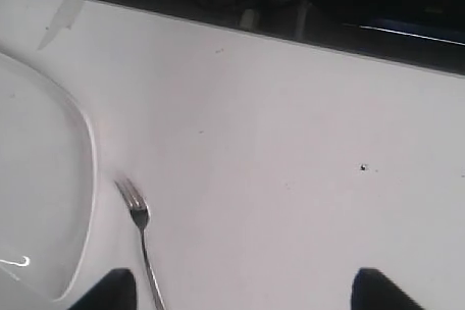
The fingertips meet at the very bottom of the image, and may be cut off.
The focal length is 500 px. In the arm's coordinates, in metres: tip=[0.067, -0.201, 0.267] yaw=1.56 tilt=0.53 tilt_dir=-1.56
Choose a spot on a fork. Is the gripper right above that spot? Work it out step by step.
Fork: pixel (133, 199)
Where the gripper would land: (442, 97)
Gap right in the image ~ -0.250 m
Gap up in the image ~ -0.120 m
Image right, in the arm's axes = (cos(yaw), sin(yaw)) = (cos(1.56), sin(1.56)) = (0.011, 1.000)
Image up, in the arm's axes = (-sin(yaw), cos(yaw)) = (-1.000, 0.011)
Move = gap right * image right + gap up * image up = -0.250 * (0.011, 1.000) + (-0.120) * (-1.000, 0.011) = (0.117, -0.251) m
New position = tip + move = (0.067, -0.201) + (0.117, -0.251) = (0.184, -0.452) m
Length of the move = sqrt(0.117**2 + (-0.251)**2) = 0.277 m
Lined up (within 0.02 m)? 0.277 >= 0.02, so no
